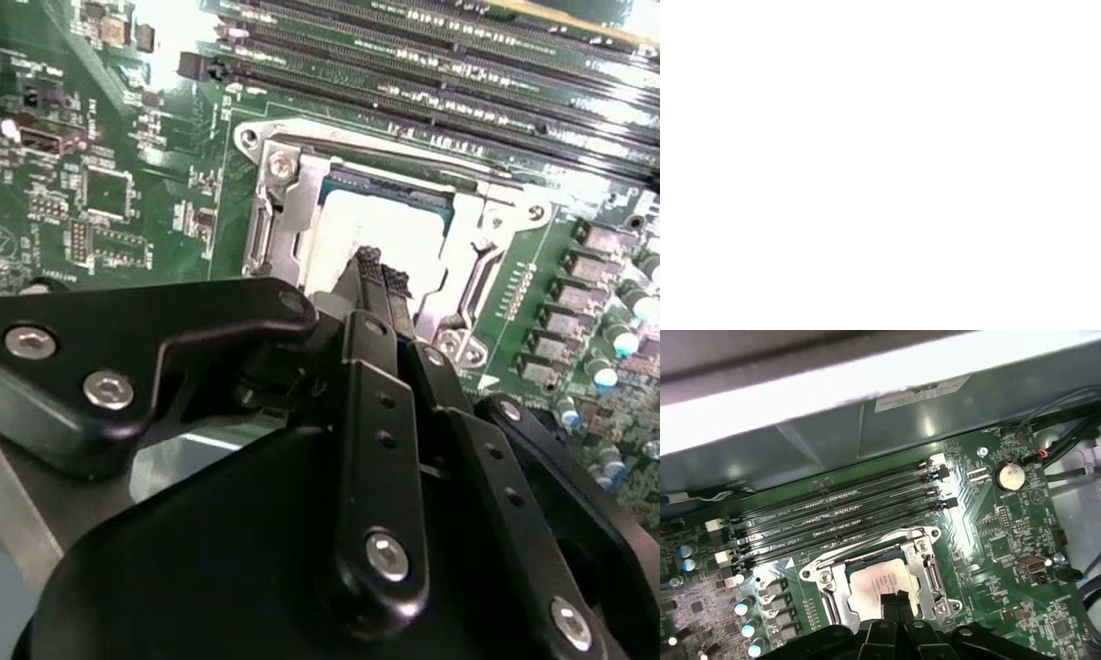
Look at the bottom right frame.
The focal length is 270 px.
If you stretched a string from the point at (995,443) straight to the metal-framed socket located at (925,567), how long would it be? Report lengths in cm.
10.5cm
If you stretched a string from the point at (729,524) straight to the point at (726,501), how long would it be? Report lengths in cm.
1.8cm
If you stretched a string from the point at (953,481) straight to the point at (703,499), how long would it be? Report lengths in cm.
16.1cm
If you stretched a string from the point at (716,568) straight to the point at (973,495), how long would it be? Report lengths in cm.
18.6cm
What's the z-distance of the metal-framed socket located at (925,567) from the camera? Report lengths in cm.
19.0cm
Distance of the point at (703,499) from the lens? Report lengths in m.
0.157m
